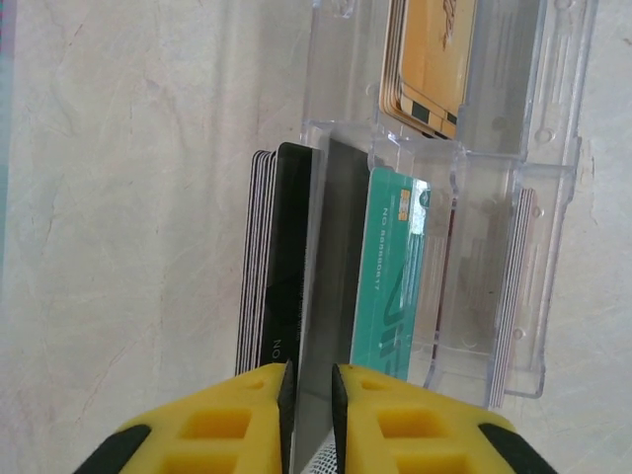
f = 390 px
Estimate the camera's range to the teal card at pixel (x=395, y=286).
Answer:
approx. 13.9 cm
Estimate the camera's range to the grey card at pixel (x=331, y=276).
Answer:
approx. 11.3 cm
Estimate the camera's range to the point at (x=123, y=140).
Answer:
approx. 25.4 cm
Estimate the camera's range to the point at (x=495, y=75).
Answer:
approx. 18.9 cm
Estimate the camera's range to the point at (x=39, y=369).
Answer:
approx. 28.7 cm
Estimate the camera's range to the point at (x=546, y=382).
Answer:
approx. 19.2 cm
